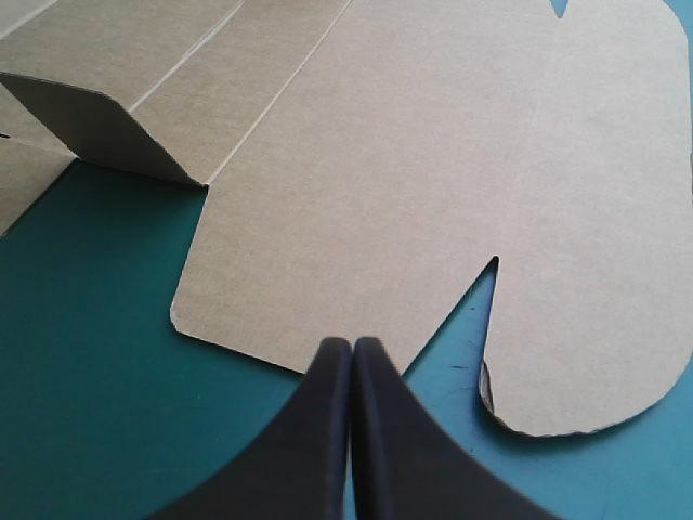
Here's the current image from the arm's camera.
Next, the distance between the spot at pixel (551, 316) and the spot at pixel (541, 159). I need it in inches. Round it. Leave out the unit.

4

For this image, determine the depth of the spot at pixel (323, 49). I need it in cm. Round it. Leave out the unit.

40

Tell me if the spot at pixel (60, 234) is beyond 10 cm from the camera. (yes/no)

Yes.

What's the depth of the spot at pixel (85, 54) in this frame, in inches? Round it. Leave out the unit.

16

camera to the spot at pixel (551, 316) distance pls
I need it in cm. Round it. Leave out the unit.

25

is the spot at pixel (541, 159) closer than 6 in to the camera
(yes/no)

No.

